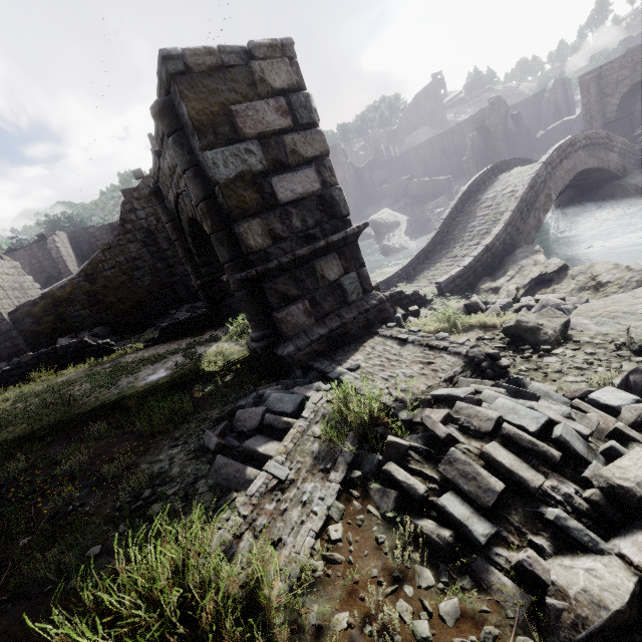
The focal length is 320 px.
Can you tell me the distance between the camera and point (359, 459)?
4.05m

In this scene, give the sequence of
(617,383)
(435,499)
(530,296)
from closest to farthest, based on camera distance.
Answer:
(435,499), (617,383), (530,296)

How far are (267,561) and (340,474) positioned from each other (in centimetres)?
121

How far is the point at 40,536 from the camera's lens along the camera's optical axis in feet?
12.0

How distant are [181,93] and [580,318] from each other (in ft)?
28.7

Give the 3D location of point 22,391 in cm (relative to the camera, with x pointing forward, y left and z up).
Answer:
(858, 797, -189)

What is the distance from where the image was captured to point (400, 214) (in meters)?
38.4

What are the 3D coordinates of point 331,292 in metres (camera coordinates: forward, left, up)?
(7.16, -0.24, 0.64)

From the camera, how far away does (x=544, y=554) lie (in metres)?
2.61

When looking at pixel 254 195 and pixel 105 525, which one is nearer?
pixel 105 525

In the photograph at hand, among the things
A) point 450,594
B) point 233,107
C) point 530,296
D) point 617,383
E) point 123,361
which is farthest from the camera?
point 530,296

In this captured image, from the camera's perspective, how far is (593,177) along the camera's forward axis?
17.0 metres

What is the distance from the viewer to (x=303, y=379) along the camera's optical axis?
234 inches

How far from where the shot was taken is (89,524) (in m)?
3.81

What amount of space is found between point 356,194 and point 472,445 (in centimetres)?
5179

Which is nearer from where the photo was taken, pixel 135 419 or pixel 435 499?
pixel 435 499

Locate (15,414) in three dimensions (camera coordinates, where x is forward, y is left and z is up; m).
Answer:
(6.79, 6.46, -1.98)

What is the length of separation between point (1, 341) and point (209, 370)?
40.0 feet

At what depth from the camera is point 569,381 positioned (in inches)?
184

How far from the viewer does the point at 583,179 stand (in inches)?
697

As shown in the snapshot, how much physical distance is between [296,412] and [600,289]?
882 cm

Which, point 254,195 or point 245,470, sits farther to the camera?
point 254,195

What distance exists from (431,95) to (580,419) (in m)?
92.3
